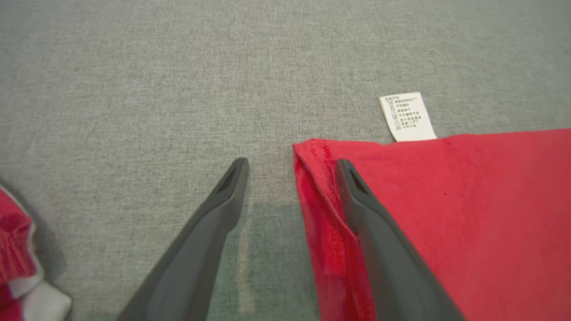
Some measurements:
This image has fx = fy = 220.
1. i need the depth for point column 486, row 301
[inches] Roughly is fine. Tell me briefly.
The range from the camera to point column 486, row 301 is 4 inches.
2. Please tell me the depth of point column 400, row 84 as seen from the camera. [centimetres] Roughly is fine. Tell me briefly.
From where the picture was taken, point column 400, row 84 is about 13 centimetres away.
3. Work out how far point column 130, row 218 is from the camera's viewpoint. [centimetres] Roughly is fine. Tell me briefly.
The estimated depth of point column 130, row 218 from the camera is 10 centimetres.
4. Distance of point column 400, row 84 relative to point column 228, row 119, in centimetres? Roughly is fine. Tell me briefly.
The straight-line distance between point column 228, row 119 and point column 400, row 84 is 11 centimetres.
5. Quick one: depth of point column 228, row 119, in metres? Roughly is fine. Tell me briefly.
Relative to the camera, point column 228, row 119 sits at a depth of 0.12 metres.
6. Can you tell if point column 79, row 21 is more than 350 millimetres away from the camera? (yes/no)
no
